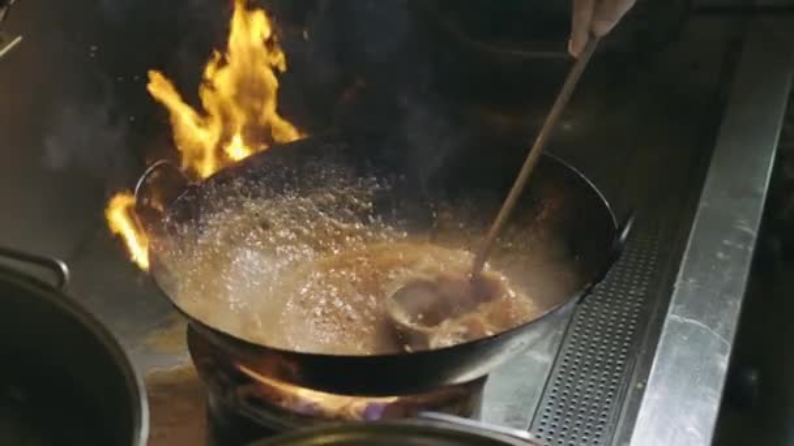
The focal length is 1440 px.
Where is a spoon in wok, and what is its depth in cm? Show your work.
Position in the image: (464, 295)
Endpoints: (414, 347), (597, 39)
Size in the image = √((597 - 414)² + (347 - 39)²) = 358 px
Real size ≈ 31.7 cm
Depth = focal length × real size / size in the image = 1440 × 31.7 / 358 = 127.5 cm
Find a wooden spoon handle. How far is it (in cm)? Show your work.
Position in the image: (534, 154)
Endpoints: (472, 274), (594, 37)
Size in the image = √((594 - 472)² + (274 - 37)²) = 267 px
Real size ≈ 22.9 cm
Depth = focal length × real size / size in the image = 1440 × 22.9 / 267 = 123.5 cm
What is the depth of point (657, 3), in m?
1.695
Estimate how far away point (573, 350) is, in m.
1.420
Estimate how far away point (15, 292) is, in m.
1.139
